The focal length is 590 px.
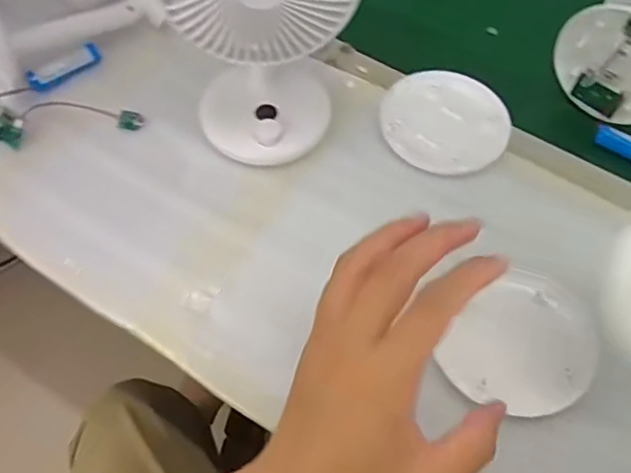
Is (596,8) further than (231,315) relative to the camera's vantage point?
Yes

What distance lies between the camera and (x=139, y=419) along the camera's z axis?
0.58 metres

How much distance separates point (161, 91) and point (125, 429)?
0.33 meters

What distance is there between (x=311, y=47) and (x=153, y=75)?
19.5 centimetres

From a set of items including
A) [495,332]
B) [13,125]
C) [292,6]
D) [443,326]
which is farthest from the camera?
[13,125]

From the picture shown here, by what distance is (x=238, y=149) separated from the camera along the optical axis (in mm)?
491

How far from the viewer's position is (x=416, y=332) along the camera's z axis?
257mm

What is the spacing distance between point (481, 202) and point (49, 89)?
0.39 metres

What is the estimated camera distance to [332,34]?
39.7cm

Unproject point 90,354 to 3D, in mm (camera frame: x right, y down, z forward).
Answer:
(-523, 274, 1371)

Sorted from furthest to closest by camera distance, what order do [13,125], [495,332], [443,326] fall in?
[13,125], [495,332], [443,326]

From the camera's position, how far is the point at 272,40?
1.290 ft

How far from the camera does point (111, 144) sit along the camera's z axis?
50.6cm

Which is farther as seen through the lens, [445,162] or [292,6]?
[445,162]

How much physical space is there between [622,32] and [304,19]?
286 millimetres

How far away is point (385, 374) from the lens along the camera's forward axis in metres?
0.26

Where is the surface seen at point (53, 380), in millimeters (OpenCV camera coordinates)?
(-596, 328, 1341)

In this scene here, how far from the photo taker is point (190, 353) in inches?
16.60

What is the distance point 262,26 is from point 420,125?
190mm

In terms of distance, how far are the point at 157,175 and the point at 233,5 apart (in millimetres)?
179

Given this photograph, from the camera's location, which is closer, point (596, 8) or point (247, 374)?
point (247, 374)

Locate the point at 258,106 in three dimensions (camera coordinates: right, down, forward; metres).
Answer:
(-0.048, -0.111, 0.502)

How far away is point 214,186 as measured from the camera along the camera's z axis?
0.48m
